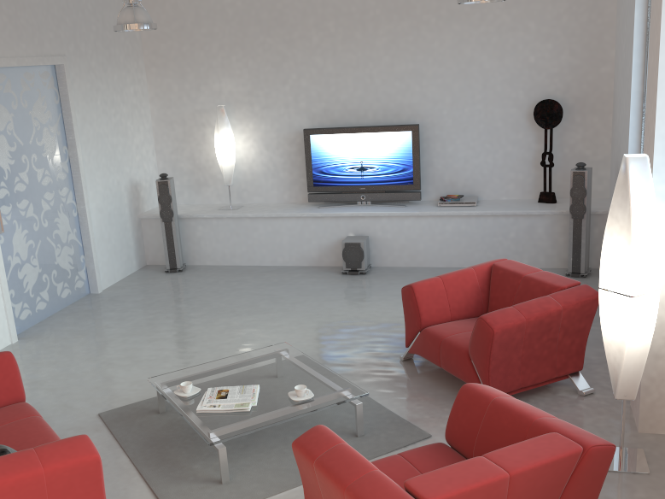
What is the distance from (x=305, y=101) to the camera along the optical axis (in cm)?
910

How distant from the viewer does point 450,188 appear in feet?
29.3

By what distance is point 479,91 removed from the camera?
8588 millimetres

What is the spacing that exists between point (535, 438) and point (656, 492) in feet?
4.25

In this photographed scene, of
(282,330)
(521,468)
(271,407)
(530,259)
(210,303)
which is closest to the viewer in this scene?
(521,468)

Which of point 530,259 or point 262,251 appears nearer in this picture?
point 530,259

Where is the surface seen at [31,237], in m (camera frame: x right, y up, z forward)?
(-2.97, 0.12, 7.41)

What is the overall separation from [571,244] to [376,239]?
83.8 inches

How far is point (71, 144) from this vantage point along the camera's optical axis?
8.00 m

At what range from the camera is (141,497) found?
4316mm

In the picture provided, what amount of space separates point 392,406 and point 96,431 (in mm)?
2057

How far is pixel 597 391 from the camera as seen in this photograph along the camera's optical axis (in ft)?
17.4

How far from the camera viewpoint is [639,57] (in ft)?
22.1

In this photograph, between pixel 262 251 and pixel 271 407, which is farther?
pixel 262 251

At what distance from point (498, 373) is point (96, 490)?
266cm

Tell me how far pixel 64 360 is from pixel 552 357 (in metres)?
4.05

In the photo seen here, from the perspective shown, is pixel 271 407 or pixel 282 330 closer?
pixel 271 407

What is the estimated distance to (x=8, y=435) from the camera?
432 cm

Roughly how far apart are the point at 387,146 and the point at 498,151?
1.26m

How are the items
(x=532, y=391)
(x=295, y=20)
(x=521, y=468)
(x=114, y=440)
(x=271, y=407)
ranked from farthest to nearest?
(x=295, y=20) → (x=532, y=391) → (x=114, y=440) → (x=271, y=407) → (x=521, y=468)

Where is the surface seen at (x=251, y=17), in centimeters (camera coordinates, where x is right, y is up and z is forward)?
(-96, 273, 900)

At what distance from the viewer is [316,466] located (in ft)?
10.9

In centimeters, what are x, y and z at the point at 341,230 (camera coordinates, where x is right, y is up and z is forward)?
(10, 22, 876)
